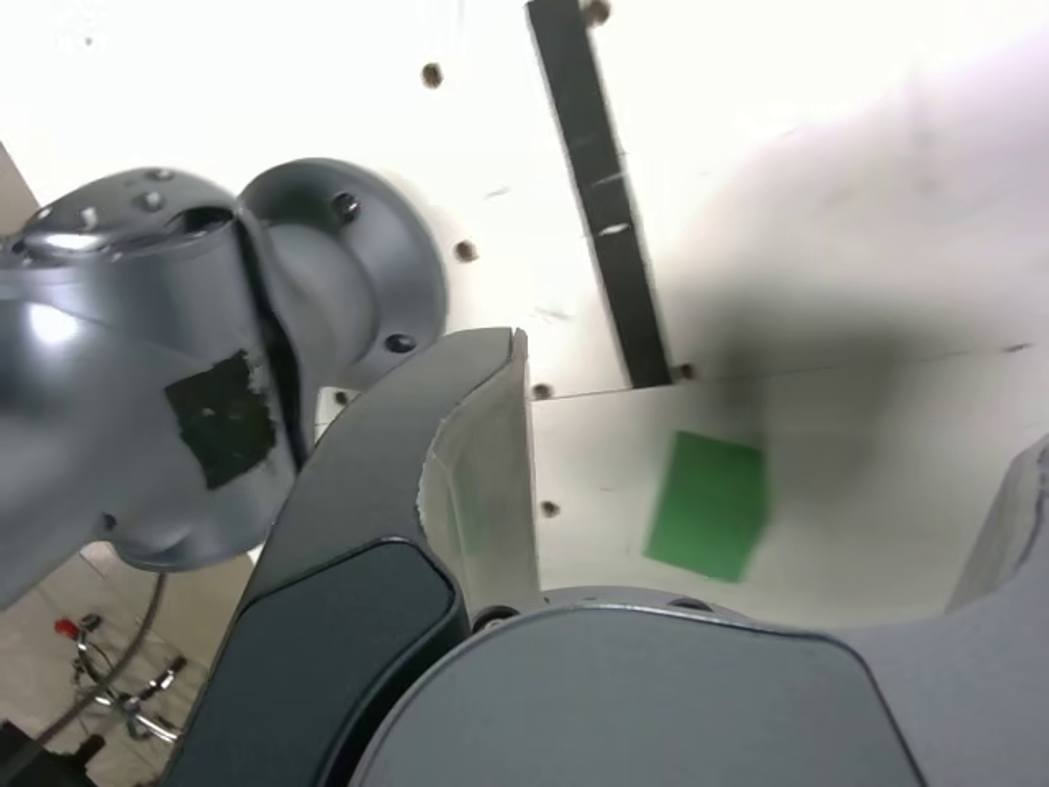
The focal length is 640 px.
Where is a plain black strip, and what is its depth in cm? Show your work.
Pixel: (559, 28)
Edge pixels: (579, 197), (626, 185)
Size in pixels = sqrt((626 - 579)^2 + (197 - 185)^2) = 49 px
Actual size ≈ 1.8 cm
Depth = focal length * actual size / size in pixels = 640 * 1.8 / 49 = 23.5 cm
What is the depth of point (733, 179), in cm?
22.0
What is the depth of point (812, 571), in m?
0.29
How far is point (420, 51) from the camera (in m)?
0.23
